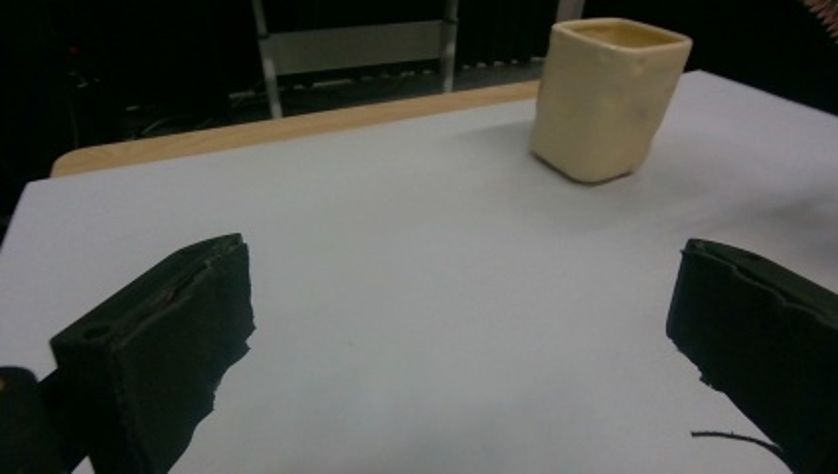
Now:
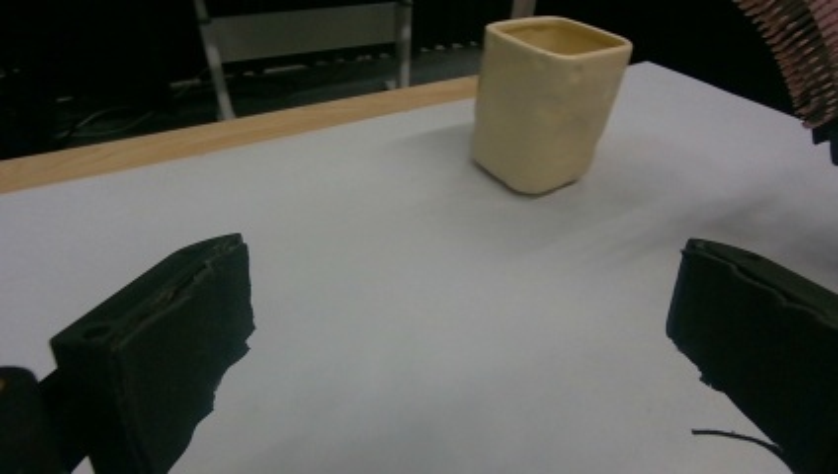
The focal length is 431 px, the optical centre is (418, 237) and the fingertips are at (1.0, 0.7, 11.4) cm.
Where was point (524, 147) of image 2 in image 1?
[585, 136]
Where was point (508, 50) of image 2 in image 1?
[574, 45]
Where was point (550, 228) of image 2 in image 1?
[608, 212]
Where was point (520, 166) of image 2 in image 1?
[580, 155]
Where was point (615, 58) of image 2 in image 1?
[676, 52]
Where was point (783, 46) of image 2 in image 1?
out of view
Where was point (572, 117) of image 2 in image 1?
[632, 107]
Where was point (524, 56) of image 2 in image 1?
[589, 50]
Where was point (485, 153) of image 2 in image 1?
[545, 143]
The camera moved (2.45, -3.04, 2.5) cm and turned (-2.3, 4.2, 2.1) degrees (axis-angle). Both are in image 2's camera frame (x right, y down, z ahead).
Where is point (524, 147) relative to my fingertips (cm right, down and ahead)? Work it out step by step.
Match in image 1: (585, 136)
Lens distortion: small
Without the rotation = (585, 136) rotated by (2.3, -4.2, -2.1) degrees = (547, 115)
Disparity in y = 115 - 147 = -32 px
Pixels from centre = 115 - 237 = -122 px
Depth = (focal length · move down - pixels from centre · move ahead) / disparity = (431 · (-3.04) - (-122) · 2.5) / (-32) = (-1310.24 - (-305)) / (-32) = -1005.24 / (-32) = 31.4 cm
Right of the camera = (x - centre x) · depth / focal length = (524 - 418) · 31.4 / 431 = 7.7 cm
Down from the camera = (y - centre y) · depth / focal length = (147 - 237) · 31.4 / 431 = -6.6 cm
Offset = (right, down, depth) - fingertips = (7.7, -6.6, 31.4) - (1.0, 0.7, 11.4) = (6.7, -7.3, 20.0) cm
Between the fingers? no
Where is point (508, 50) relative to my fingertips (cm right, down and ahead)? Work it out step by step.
Match in image 1: (574, 45)
Lens distortion: small
Without the rotation = (574, 45) rotated by (2.3, -4.2, -2.1) degrees = (534, 24)
Disparity in x = 534 - 508 = 26 px
Pixels from centre = 534 - 418 = 116 px
Depth = (focal length · move right - pixels from centre · move ahead) / disparity = (431 · 2.45 - 116 · 2.5) / 26 = (1055.95 - 290) / 26 = 765.95 / 26 = 29.5 cm
Right of the camera ≈ 6.2 cm
Down from the camera ≈ -13.0 cm
Offset = (right, down, depth) - fingertips = (6.2, -13.0, 29.5) - (1.0, 0.7, 11.4) = (5.2, -13.7, 18.1) cm
Between the fingers? no
